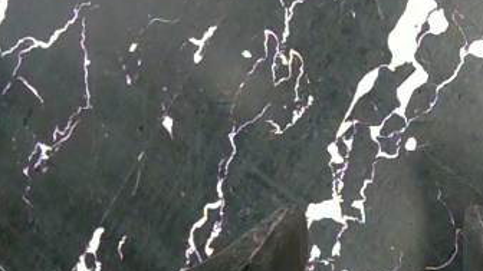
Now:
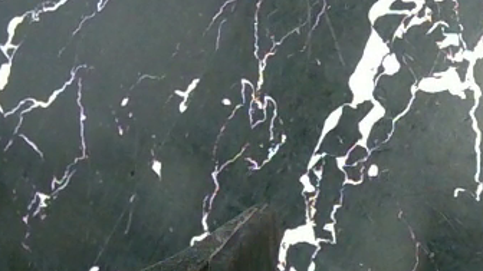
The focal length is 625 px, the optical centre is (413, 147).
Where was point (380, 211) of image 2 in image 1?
[416, 190]
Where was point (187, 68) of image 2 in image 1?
[203, 12]
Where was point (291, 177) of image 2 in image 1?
[317, 144]
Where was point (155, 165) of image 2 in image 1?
[167, 121]
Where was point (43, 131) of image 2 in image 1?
[44, 75]
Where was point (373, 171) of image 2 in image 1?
[410, 144]
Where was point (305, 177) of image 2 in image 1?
[333, 146]
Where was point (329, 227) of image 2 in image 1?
[358, 204]
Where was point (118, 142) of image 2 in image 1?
[126, 93]
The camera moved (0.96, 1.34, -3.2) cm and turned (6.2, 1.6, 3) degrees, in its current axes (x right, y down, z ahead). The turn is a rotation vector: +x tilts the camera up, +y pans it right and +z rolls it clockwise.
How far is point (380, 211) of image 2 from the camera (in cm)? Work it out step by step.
Same point in image 1: (416, 190)
Lens distortion: small
With the camera's turn undone = (416, 190) rotated by (-6.2, -1.6, -3) degrees = (403, 259)
Disparity in y = 259 - 211 = 48 px
Pixels from centre = 259 - 147 = 112 px
Depth = (focal length * move down - pixels from centre * move ahead) / disparity = (625 * 1.34 - 112 * (-3.2)) / 48 = (837.5 - (-358.4)) / 48 = 1195.9 / 48 = 24.9 cm
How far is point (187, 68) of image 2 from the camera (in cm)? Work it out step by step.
Same point in image 1: (203, 12)
Lens distortion: small
With the camera's turn undone = (203, 12) rotated by (-6.2, -1.6, -3) degrees = (182, 92)
Disparity in y = 92 - 68 = 24 px
Pixels from centre = 92 - 147 = -55 px
Depth = (focal length * move down - pixels from centre * move ahead) / disparity = (625 * 1.34 - (-55) * (-3.2)) / 24 = (837.5 - 176) / 24 = 661.5 / 24 = 27.6 cm
